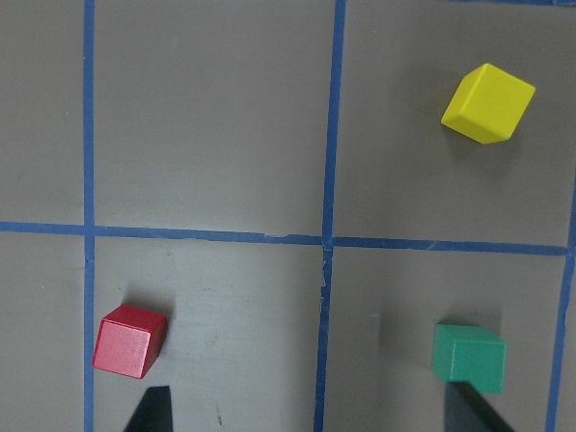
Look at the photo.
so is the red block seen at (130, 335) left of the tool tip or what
Yes.
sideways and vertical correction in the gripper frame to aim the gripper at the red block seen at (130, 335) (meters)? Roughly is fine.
0.14m left, then 0.06m down.
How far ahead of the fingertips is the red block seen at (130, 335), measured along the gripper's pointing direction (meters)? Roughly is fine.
0.24m.
